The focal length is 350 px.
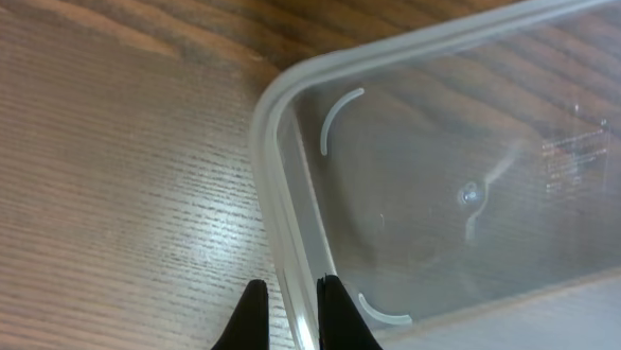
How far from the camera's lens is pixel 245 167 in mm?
183

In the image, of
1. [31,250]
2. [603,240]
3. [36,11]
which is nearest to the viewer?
[36,11]

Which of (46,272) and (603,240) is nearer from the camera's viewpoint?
(46,272)

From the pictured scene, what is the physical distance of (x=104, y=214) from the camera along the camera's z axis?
183 mm

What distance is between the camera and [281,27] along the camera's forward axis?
0.539 feet

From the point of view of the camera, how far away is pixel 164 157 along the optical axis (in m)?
0.177

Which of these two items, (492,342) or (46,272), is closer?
(46,272)

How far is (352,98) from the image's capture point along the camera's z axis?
0.176m

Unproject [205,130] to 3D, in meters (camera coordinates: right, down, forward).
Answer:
(-0.054, -0.023, 0.175)

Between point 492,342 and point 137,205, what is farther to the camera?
point 492,342

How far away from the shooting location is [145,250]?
0.191 m

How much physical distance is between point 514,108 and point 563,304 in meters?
0.143

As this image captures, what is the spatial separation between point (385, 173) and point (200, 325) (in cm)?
14.2

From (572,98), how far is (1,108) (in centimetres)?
29.5

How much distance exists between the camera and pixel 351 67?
172mm

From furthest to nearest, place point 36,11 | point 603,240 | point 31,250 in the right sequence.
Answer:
1. point 603,240
2. point 31,250
3. point 36,11

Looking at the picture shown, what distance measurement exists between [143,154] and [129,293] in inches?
3.28

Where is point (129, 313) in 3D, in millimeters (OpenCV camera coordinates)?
(-106, 81, 201)

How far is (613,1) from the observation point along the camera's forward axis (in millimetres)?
175

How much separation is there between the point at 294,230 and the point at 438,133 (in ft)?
0.314

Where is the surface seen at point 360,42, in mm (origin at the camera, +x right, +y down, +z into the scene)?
(25, -66, 170)

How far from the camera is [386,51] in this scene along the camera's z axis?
172mm

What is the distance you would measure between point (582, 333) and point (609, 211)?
0.091 meters
